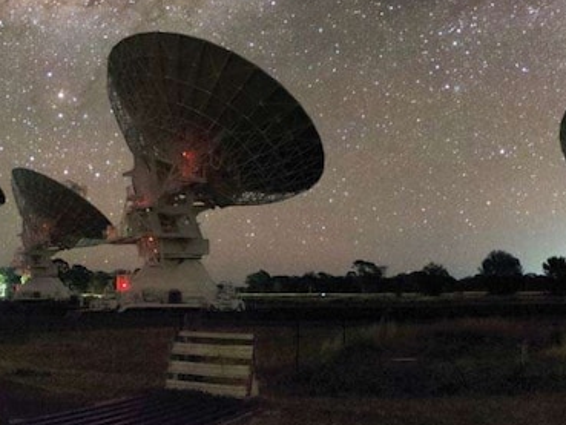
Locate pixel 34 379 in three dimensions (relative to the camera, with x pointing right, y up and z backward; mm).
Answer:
(-5049, -3404, -17812)

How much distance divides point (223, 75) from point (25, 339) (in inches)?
792

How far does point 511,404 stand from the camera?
1477 cm

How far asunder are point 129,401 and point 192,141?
36091mm

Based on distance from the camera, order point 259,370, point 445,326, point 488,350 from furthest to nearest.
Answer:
point 445,326 > point 488,350 > point 259,370

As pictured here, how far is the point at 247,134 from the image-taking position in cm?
4647

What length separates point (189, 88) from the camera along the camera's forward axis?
4580 centimetres

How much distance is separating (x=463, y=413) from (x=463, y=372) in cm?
519

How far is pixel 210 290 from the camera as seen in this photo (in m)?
54.6

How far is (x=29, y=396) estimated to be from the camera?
1486 cm

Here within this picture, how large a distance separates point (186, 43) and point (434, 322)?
60.1 feet

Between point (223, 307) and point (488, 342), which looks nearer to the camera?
point (488, 342)

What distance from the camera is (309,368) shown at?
61.8ft

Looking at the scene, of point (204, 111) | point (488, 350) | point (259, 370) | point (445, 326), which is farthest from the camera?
point (204, 111)

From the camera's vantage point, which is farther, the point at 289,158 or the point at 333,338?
the point at 289,158

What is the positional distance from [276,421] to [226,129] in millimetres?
34916

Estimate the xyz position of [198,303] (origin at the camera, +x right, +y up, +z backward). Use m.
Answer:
(-5.06, -5.38, -53.08)

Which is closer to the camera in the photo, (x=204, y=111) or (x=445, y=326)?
(x=445, y=326)

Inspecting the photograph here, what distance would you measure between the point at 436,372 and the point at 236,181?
32046 millimetres

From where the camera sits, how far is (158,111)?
4782cm

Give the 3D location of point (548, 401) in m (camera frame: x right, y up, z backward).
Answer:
(4.25, -3.04, -15.14)

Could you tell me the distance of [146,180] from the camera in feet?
171

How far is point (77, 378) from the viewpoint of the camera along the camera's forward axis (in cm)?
1831
